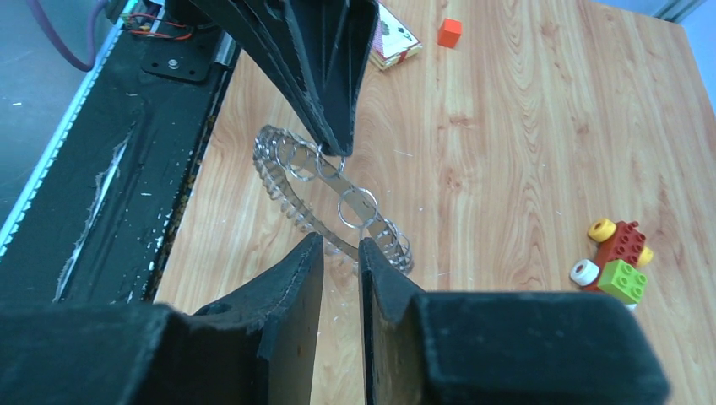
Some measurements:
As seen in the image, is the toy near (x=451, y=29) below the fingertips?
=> No.
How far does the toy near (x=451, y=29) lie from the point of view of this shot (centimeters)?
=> 48.5 cm.
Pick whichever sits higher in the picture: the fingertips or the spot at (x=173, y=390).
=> The fingertips.
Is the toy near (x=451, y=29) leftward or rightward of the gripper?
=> Right.
